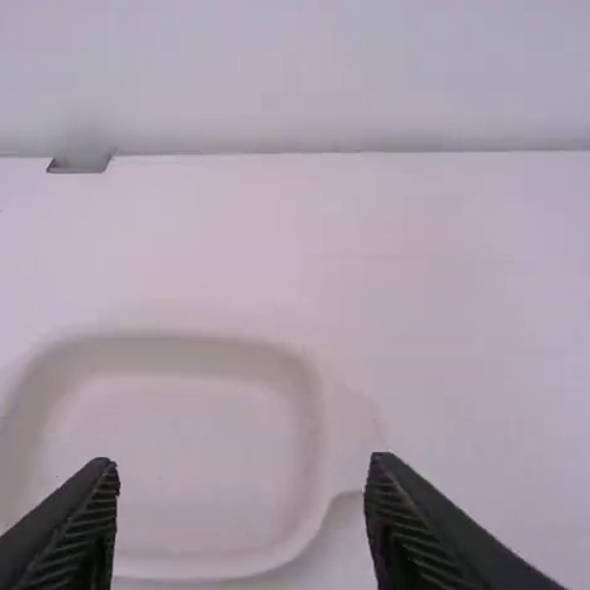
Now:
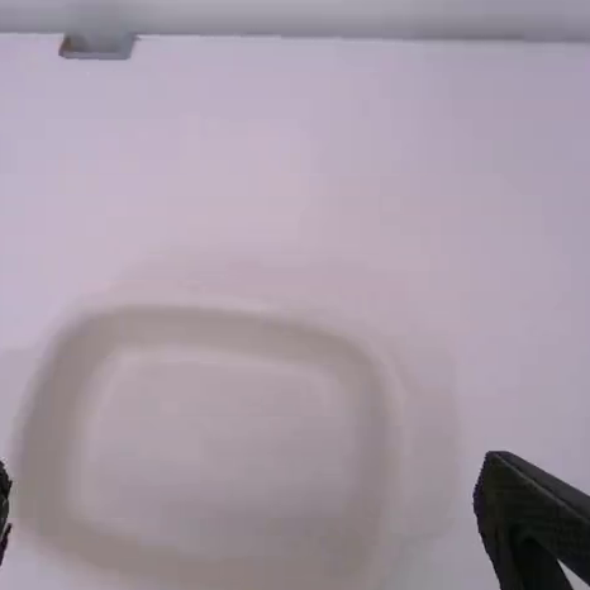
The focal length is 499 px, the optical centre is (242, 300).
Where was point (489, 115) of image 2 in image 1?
[391, 199]
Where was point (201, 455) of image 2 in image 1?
[158, 461]
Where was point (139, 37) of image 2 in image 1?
[114, 158]
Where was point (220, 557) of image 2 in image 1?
[174, 547]
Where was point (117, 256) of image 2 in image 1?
[87, 310]
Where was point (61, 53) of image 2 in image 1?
[48, 170]
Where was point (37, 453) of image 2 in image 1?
[5, 459]
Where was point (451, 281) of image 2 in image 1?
[370, 314]
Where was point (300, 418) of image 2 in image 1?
[246, 424]
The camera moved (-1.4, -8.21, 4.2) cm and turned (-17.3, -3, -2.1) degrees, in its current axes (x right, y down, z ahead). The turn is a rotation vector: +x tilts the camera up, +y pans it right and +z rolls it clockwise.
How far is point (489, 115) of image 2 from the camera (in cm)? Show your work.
Match in image 1: (391, 199)
Lens distortion: small
Without the rotation = (391, 199) rotated by (17.3, 3, 2.1) degrees = (447, 30)
Parallax in y = 30 - 115 = -85 px
Pixels from centre = 30 - 300 = -270 px
Depth = (focal length * move down - pixels from centre * move ahead) / parallax = (499 * (-8.21) - (-270) * 4.2) / (-85) = (-4096.79 - (-1134)) / (-85) = -2962.79 / (-85) = 34.9 cm
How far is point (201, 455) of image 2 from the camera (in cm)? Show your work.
Match in image 1: (158, 461)
Lens distortion: small
Without the rotation = (158, 461) rotated by (17.3, 3, 2.1) degrees = (185, 302)
Parallax in y = 302 - 455 = -153 px
Pixels from centre = 302 - 300 = 2 px
Depth = (focal length * move down - pixels from centre * move ahead) / parallax = (499 * (-8.21) - 2 * 4.2) / (-153) = (-4096.79 - 8.4) / (-153) = -4105.19 / (-153) = 26.8 cm
